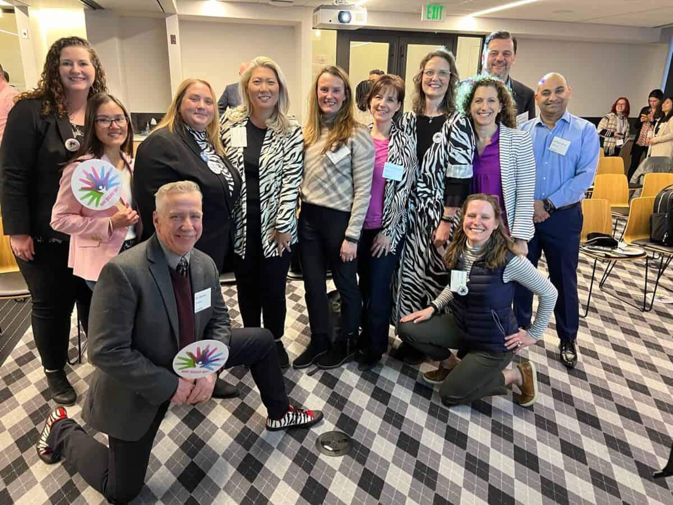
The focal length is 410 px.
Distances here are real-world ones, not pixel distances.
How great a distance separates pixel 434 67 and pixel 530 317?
1.65m

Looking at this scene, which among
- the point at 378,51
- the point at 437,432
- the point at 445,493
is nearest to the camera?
the point at 445,493

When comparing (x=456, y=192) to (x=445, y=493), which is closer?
(x=445, y=493)

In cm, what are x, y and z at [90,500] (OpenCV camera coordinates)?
(-90, 90, 150)

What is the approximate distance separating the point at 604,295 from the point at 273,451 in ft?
9.94

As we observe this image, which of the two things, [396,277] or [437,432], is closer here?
[437,432]

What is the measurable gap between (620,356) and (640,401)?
472 mm

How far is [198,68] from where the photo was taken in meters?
7.13

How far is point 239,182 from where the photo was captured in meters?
1.91

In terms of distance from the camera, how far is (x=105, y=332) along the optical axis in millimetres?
1219

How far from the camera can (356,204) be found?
6.66 ft

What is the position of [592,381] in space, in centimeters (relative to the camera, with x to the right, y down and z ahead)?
(143, 72, 230)

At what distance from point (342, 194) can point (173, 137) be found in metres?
0.80

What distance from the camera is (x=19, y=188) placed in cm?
167

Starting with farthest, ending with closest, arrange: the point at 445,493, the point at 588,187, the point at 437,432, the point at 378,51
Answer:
the point at 378,51 > the point at 588,187 > the point at 437,432 > the point at 445,493

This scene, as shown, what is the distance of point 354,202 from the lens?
2.04 metres

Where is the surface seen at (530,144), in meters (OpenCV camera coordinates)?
(0.97, -0.54, 2.06)

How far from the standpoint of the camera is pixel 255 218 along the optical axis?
2016mm

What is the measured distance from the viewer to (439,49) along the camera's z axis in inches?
82.1

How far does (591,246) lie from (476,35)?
6493 mm

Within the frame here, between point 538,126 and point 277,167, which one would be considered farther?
point 538,126

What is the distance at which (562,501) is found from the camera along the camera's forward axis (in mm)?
1570

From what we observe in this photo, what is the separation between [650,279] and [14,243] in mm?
4725
